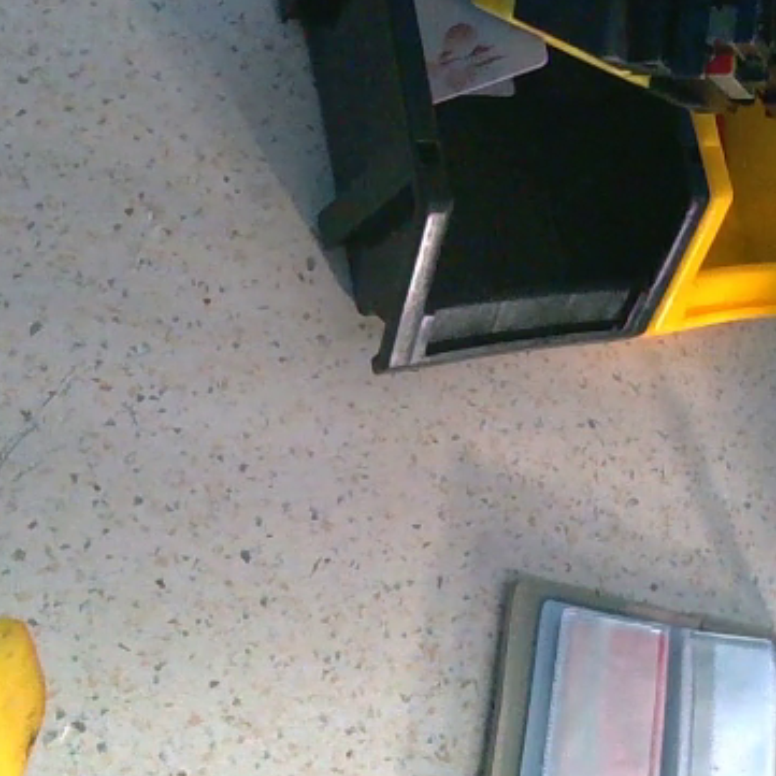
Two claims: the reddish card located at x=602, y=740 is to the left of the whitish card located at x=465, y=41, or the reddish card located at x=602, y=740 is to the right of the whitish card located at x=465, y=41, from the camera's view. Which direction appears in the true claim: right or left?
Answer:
Right.
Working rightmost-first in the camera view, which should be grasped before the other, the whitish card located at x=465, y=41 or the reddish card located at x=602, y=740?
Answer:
The reddish card.
